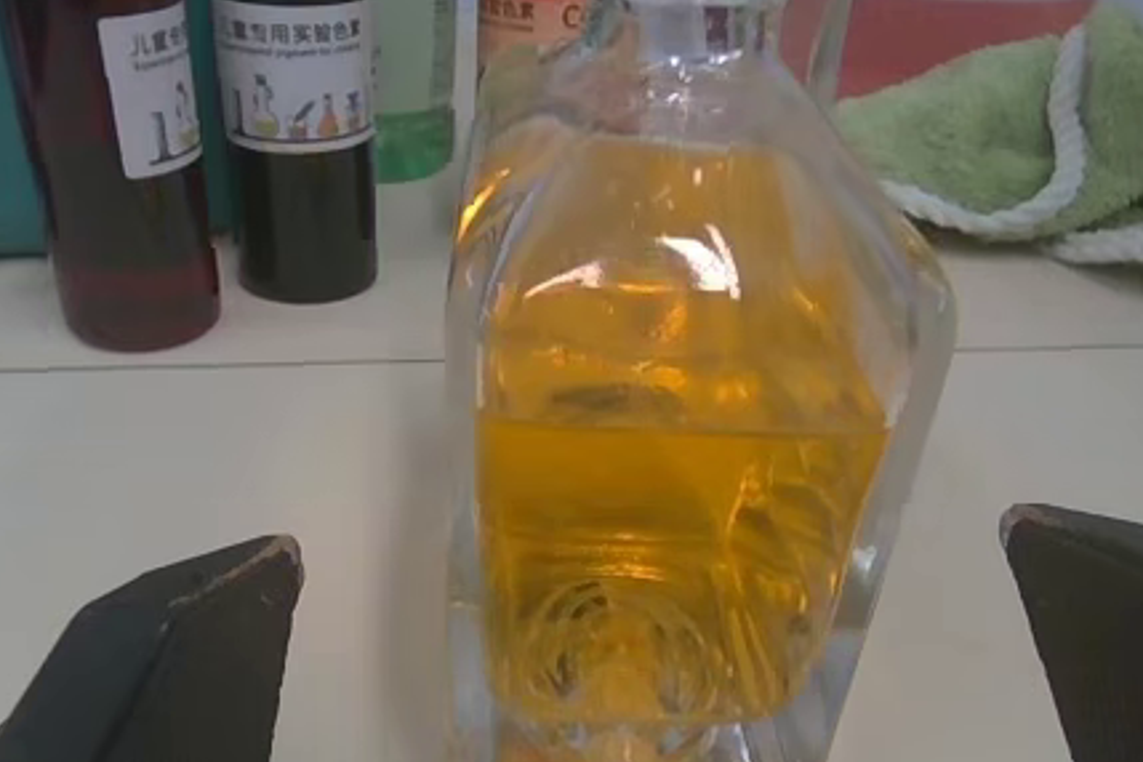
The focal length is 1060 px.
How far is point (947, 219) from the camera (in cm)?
32.4
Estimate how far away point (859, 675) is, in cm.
17.5
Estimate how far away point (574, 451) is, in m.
0.116
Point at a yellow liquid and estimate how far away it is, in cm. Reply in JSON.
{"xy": [680, 419], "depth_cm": 11.4}
